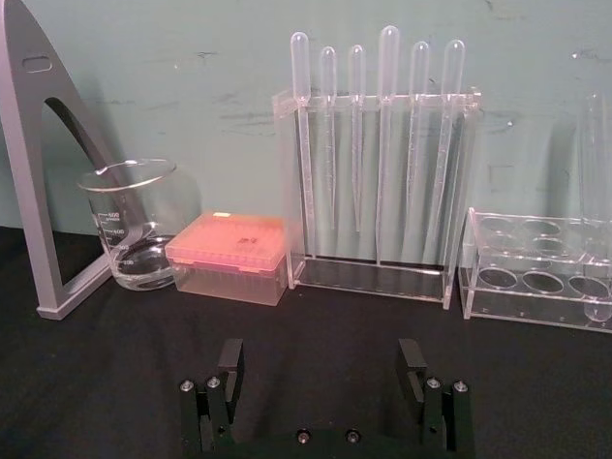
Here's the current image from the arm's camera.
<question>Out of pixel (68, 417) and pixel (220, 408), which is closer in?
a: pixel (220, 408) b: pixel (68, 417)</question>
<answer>a</answer>
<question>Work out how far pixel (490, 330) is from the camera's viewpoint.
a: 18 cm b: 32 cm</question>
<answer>b</answer>
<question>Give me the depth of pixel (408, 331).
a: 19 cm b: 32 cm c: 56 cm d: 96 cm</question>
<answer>b</answer>
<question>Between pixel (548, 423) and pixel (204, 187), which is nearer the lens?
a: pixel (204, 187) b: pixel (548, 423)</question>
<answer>b</answer>
